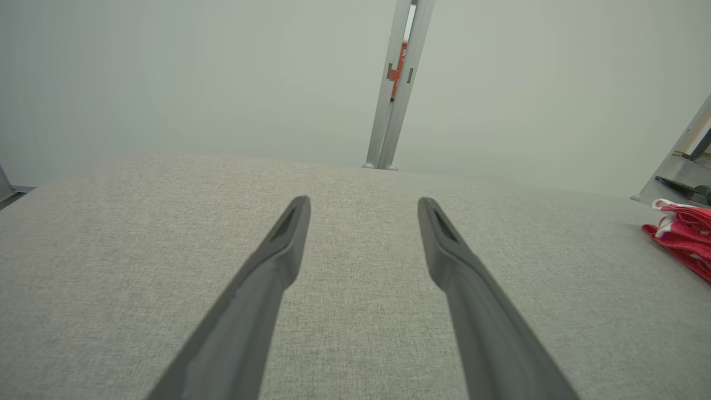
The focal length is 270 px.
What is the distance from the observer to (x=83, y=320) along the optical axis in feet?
0.57

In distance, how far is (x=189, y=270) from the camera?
0.716ft

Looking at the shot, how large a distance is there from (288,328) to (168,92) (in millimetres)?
670

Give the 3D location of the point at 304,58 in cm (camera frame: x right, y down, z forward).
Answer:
(-11.8, -30.5, 61.6)

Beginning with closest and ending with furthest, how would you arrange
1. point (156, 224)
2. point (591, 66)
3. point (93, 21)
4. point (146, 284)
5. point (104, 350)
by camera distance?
point (104, 350) < point (146, 284) < point (156, 224) < point (93, 21) < point (591, 66)

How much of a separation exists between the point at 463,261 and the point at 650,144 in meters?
1.22

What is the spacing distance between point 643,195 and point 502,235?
108.3 cm

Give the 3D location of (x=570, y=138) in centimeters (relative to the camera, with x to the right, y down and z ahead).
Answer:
(64.6, -15.9, 79.9)

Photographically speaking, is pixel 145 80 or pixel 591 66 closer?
pixel 145 80

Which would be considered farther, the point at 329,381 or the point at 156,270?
the point at 156,270

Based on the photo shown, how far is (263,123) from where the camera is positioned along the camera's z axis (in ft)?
2.24

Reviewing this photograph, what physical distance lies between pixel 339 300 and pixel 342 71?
0.56m

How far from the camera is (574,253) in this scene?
1.047ft

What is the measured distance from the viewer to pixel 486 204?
392 millimetres

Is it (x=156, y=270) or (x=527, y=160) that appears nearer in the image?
(x=156, y=270)

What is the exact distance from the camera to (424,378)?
179 mm

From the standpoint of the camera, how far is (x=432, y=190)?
0.41 m

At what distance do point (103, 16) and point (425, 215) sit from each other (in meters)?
0.79

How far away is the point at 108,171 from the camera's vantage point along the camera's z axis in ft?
1.09

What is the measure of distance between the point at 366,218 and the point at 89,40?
2.385 feet

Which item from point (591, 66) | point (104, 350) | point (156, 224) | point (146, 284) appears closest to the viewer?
point (104, 350)

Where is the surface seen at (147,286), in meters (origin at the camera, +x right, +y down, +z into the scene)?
(-0.159, 0.073, 0.201)

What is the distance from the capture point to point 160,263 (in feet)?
0.73
